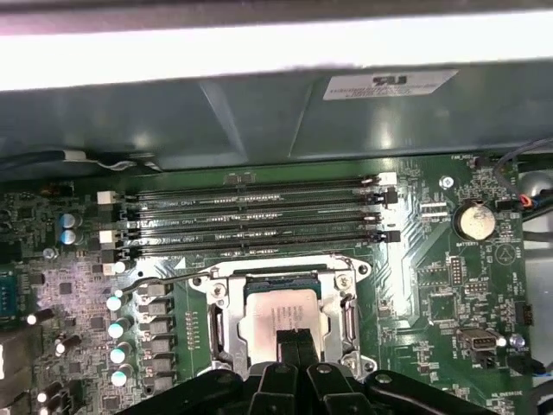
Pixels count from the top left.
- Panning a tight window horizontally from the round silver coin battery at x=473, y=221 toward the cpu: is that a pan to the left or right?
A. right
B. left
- B
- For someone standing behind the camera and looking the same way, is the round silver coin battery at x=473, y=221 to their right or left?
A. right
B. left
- A
